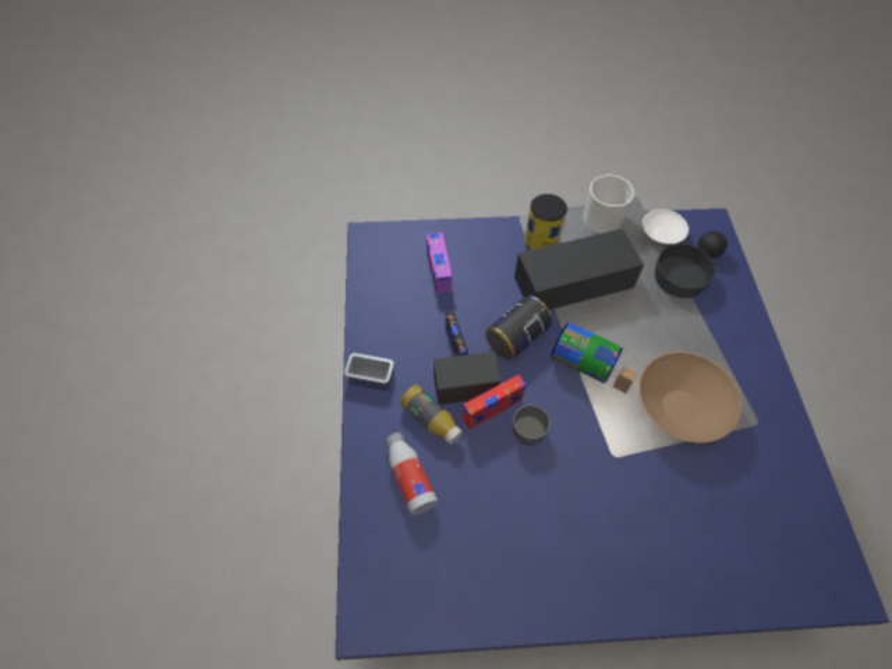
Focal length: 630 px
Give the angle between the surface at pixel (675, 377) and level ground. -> 36 degrees
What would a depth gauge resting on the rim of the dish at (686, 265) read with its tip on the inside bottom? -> 3.5 centimetres
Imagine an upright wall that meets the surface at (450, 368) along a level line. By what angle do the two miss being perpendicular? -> 0 degrees
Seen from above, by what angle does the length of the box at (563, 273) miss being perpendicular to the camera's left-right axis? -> 72 degrees
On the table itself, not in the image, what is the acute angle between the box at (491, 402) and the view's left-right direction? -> 31 degrees
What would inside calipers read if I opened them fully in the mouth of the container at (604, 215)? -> 8.5 centimetres
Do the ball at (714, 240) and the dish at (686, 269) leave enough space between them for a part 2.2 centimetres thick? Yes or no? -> No
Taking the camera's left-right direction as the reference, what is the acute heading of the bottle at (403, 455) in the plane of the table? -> 65 degrees
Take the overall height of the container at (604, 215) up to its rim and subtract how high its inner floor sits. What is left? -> 8.3 centimetres
